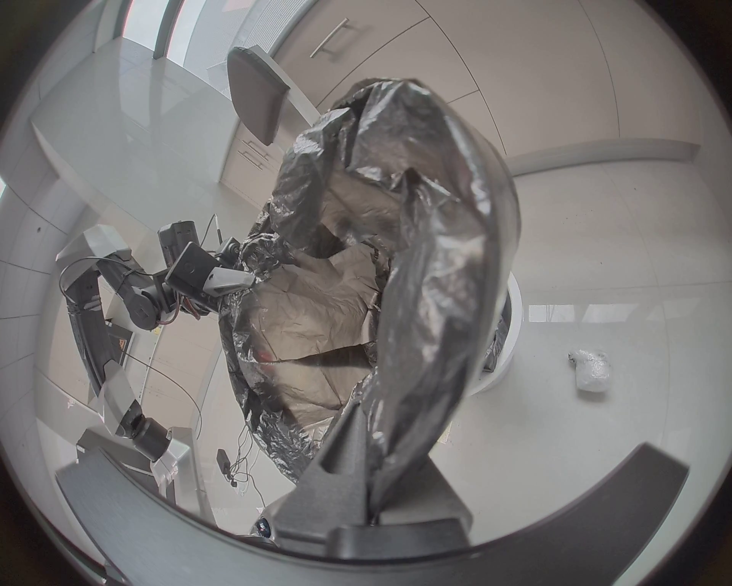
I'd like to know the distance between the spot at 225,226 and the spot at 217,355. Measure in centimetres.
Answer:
Best guess: 191.2 centimetres.
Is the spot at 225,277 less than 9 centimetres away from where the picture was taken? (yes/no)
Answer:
no
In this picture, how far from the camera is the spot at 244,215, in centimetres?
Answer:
The depth is 104.1 centimetres.
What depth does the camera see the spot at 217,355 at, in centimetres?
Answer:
Approximately 205.2 centimetres.
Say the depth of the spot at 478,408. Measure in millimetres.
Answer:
I'd estimate 341 millimetres.
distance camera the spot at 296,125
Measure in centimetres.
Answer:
55.3 centimetres, roughly.
